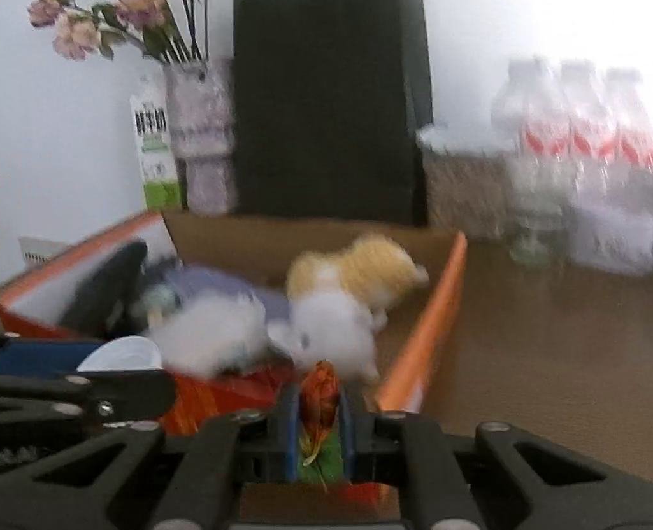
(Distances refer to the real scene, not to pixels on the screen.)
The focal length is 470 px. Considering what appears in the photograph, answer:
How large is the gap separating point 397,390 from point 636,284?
37.0 cm

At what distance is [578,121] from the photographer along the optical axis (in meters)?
0.506

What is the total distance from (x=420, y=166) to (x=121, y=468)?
0.538 meters

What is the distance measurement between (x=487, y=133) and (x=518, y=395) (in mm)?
368

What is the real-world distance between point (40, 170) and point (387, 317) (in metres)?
1.107

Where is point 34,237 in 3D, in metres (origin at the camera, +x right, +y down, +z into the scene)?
(-0.871, -0.088, 1.221)

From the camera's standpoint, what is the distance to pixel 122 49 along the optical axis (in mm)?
820

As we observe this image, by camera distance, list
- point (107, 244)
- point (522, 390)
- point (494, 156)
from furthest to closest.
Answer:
point (494, 156) > point (107, 244) > point (522, 390)

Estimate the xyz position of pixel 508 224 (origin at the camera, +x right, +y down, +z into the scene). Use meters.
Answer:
(0.212, -0.049, 0.525)

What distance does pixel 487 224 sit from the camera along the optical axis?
1.804ft

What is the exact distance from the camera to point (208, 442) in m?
0.080

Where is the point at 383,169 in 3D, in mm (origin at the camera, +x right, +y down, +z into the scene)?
(70, -117, 569)

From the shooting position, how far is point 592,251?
0.472 metres

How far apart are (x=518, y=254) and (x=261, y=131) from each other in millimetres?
372

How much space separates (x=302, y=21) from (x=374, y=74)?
0.407 ft

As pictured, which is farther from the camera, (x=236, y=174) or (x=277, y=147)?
(x=236, y=174)

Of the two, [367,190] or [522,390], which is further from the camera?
[367,190]

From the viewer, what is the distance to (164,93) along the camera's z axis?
2.319 ft

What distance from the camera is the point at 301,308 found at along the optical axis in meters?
0.347

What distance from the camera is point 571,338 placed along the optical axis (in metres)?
0.358

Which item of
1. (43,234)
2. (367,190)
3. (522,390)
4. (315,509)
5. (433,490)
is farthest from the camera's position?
(43,234)

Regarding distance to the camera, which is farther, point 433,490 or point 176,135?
point 176,135

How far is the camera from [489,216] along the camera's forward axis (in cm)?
54.4
